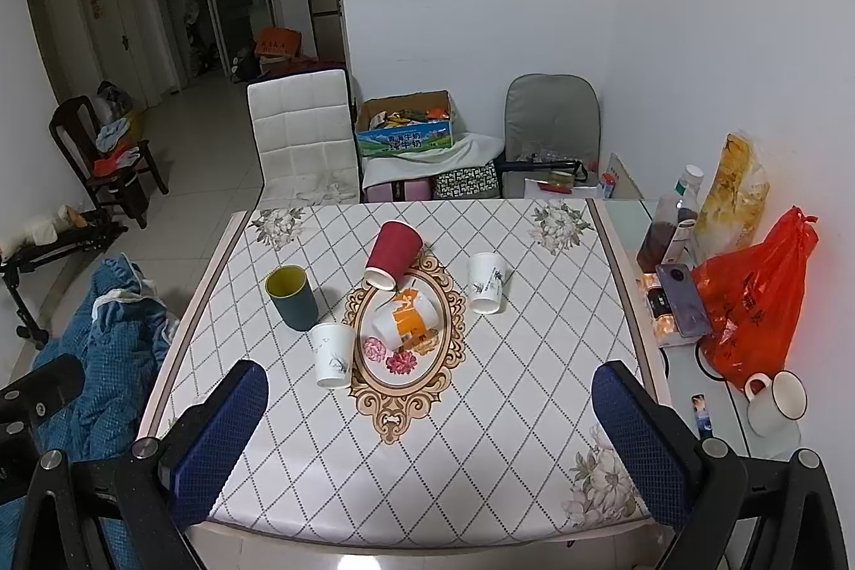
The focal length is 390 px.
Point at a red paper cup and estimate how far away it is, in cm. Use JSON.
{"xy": [398, 242], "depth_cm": 70.9}
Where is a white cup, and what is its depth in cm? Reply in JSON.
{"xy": [331, 340], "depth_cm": 57.2}
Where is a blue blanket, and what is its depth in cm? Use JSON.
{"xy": [120, 348], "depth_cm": 84.1}
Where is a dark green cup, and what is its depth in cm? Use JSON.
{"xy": [289, 291], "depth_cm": 63.6}
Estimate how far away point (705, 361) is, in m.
0.568
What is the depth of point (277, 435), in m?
0.519
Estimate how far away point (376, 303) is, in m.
0.699
